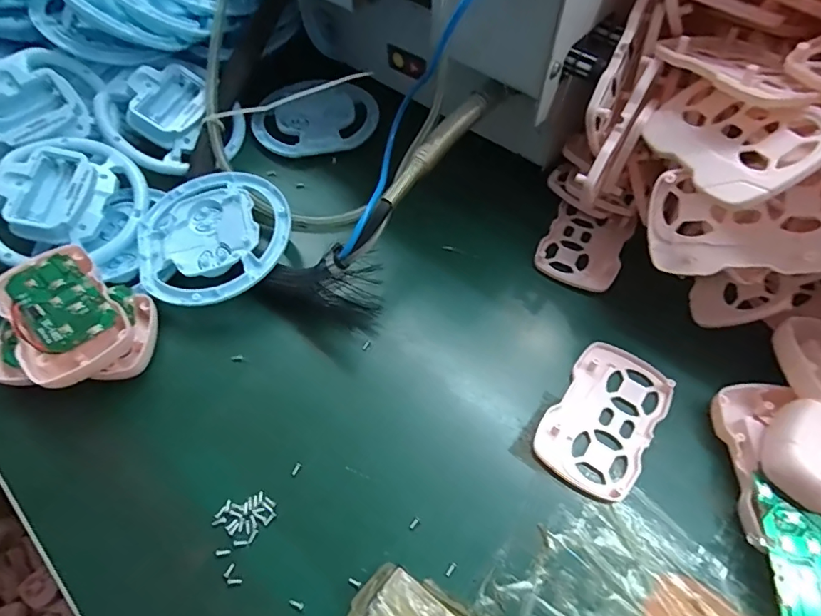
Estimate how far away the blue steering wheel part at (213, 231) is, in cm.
32.8
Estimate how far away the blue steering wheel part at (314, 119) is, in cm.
41.2
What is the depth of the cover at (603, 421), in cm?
27.8
